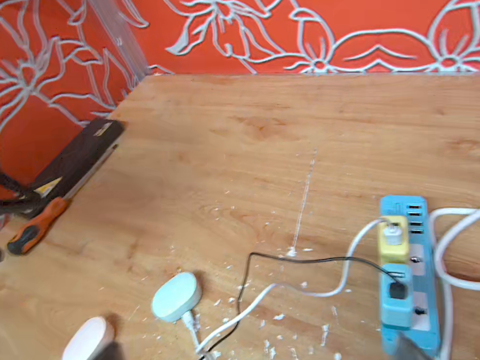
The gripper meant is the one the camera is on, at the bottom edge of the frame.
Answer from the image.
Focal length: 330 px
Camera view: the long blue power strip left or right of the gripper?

right

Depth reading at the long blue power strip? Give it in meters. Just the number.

0.294

